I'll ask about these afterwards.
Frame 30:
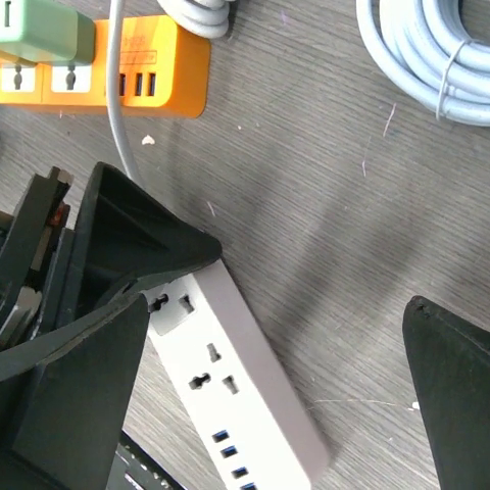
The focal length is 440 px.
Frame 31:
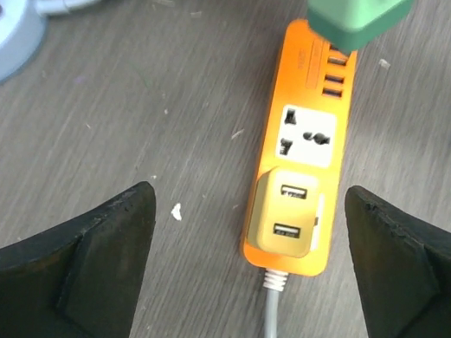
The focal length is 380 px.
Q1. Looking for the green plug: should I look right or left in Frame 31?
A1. right

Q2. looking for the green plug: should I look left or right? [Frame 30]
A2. left

